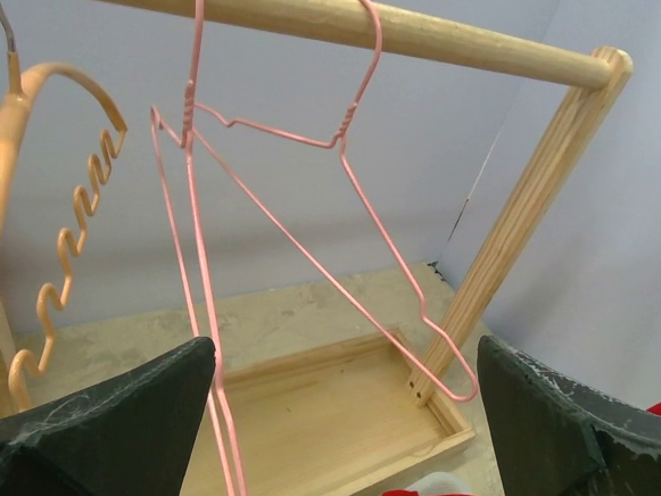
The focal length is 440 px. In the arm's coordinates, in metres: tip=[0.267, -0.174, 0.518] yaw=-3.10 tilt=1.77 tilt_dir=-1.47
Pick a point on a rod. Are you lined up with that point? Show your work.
Rod: at (327, 17)
Spot straight below the gripper: below the picture
Offset right in the picture ≈ -0.035 m
Offset up in the picture ≈ 0.193 m
Picture right, in the arm's axes = (cos(yaw), sin(yaw)) = (cos(-3.10), sin(-3.10)) = (-0.999, -0.042)
Picture up, in the arm's axes = (-sin(yaw), cos(yaw)) = (0.042, -0.999)
Move = offset right · picture right + offset up · picture up = -0.035 · (-0.999, -0.042) + 0.193 · (0.042, -0.999) = (0.043, -0.191) m
Target = tip + move = (0.267, -0.174) + (0.043, -0.191) = (0.310, -0.365) m
Distance to move = √(0.043² + (-0.191)²) = 0.196 m
Lined up (within 0.02 m)? 0.196 ≥ 0.02, so no
